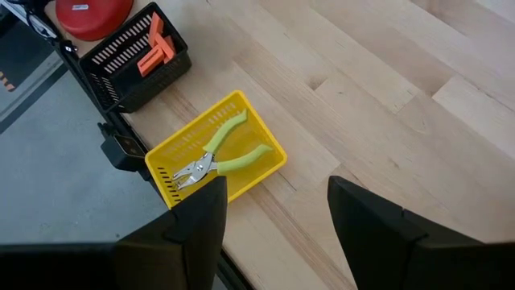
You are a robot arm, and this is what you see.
Question: From the wrist camera view, how far is the yellow basket at 179,150 from the fingertips? Tell me briefly.
Answer: 10.9 inches in a straight line.

Question: From the wrist camera view, how far is the pliers from the fingertips? Tell me briefly.
Answer: 9.5 inches in a straight line.

Question: From the wrist camera view, how far is the black basket at 117,60 from the fingertips? Tell me briefly.
Answer: 16.9 inches in a straight line.

